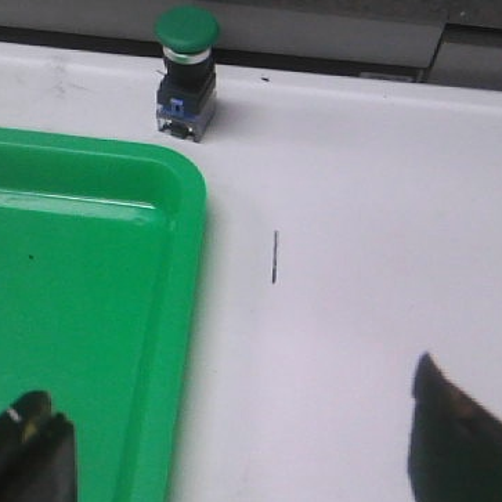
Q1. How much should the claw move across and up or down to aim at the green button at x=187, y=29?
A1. 2.7cm left; 5.1cm up

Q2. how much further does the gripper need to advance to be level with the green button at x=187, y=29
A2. About 31.8cm

